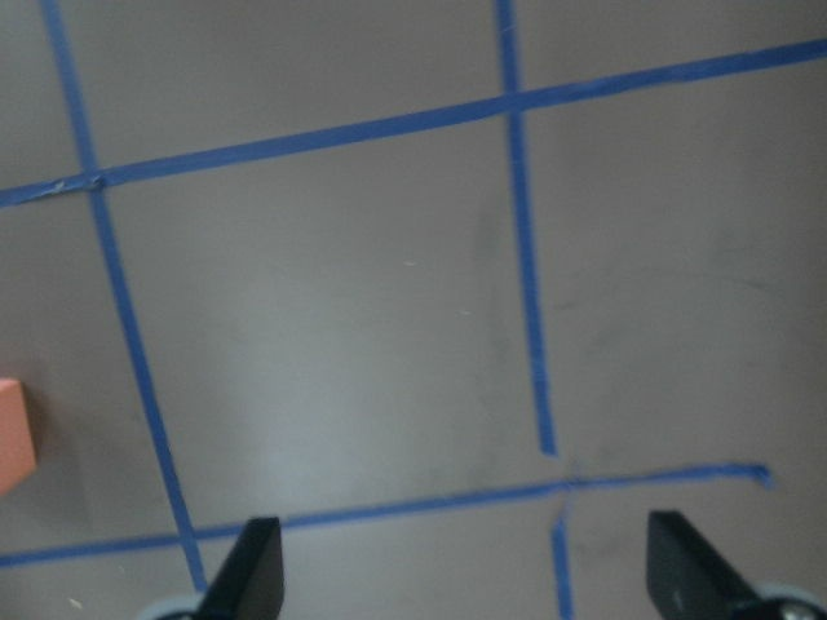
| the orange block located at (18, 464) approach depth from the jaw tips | 20.6 centimetres |
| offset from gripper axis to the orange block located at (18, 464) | 26.3 centimetres to the left, 6.0 centimetres down |
